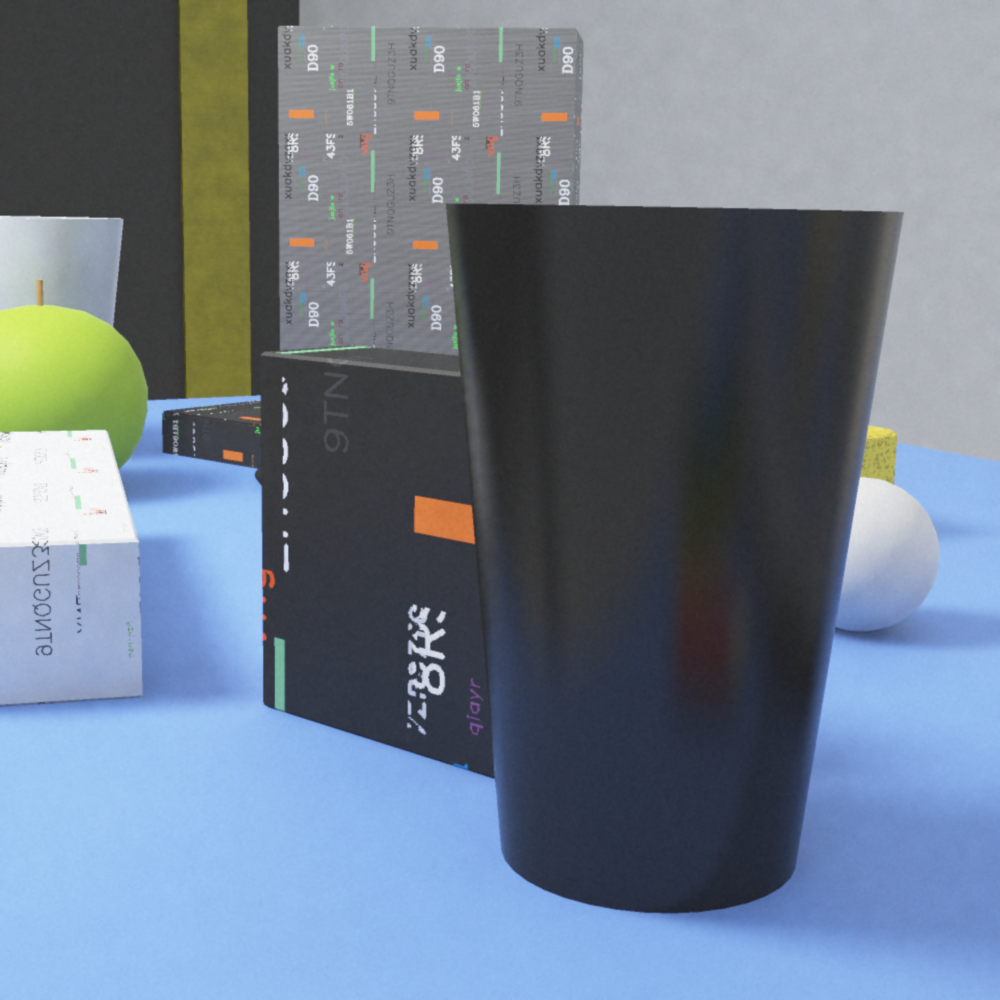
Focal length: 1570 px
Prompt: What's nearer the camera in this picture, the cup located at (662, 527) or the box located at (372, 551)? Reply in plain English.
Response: It's the cup.

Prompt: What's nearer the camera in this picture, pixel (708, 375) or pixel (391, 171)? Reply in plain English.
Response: It's pixel (708, 375).

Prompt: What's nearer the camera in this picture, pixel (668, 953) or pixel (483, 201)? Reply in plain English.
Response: It's pixel (668, 953).

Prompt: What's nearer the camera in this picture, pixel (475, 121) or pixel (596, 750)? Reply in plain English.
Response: It's pixel (596, 750).

